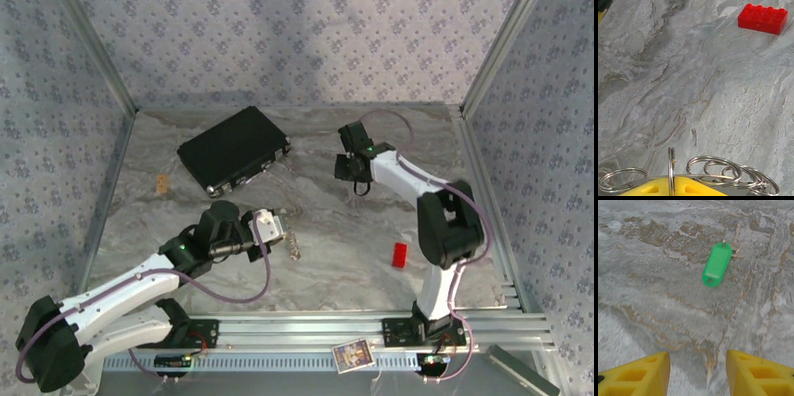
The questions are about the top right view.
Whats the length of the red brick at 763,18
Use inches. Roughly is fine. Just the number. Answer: 3
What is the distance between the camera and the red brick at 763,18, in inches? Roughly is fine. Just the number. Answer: 14
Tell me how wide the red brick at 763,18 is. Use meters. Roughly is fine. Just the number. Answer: 0.04
